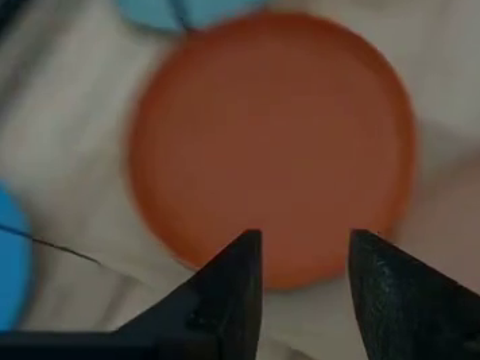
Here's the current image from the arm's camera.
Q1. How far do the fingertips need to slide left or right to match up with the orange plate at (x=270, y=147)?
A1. Something like 12 mm left.

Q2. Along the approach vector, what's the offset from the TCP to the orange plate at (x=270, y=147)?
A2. 204 mm from the fingertips.

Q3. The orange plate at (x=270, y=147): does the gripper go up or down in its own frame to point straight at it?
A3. Go down.

